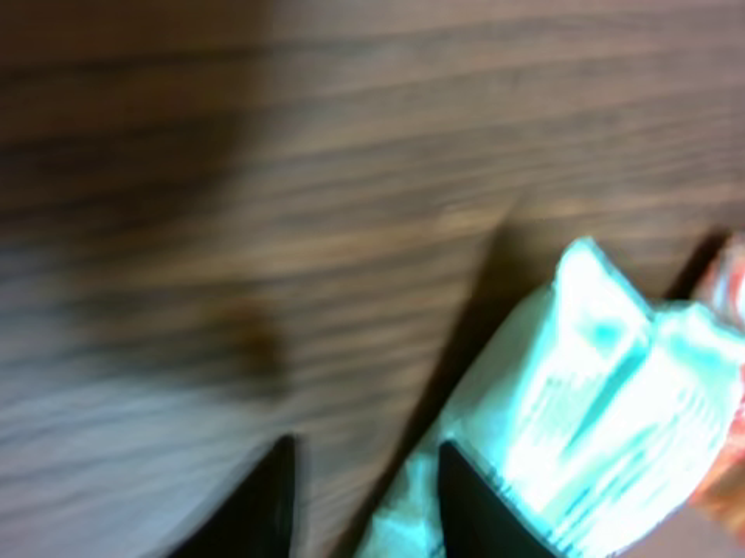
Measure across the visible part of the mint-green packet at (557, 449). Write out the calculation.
Real span ≈ 6.0 cm
Opposite edges: (459, 383), (660, 520)
Span in the image = √((660 - 459)² + (520 - 383)²) = 243 px
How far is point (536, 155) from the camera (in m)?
0.098
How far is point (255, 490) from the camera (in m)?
0.070
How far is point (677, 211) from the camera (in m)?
0.129
